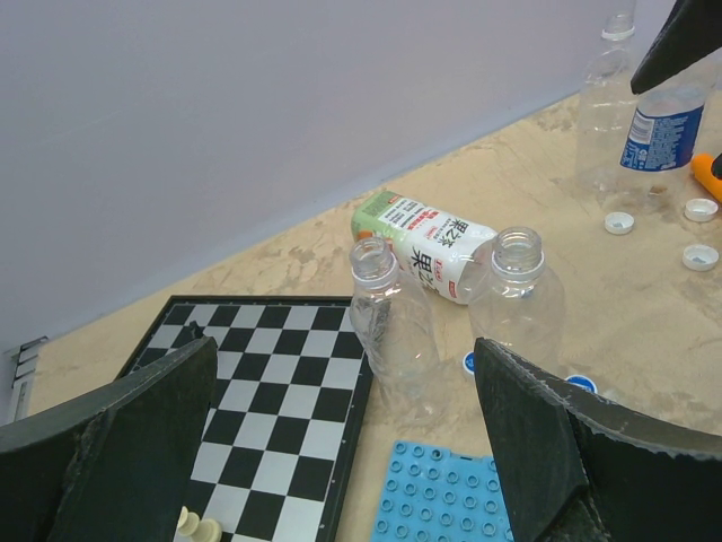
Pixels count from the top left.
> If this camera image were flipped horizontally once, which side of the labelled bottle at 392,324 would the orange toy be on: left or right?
Left.
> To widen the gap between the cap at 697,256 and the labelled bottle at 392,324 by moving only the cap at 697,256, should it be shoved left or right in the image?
Right.
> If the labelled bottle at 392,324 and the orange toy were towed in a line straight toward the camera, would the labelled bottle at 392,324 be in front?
Yes.
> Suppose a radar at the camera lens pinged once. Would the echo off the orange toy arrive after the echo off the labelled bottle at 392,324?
Yes.
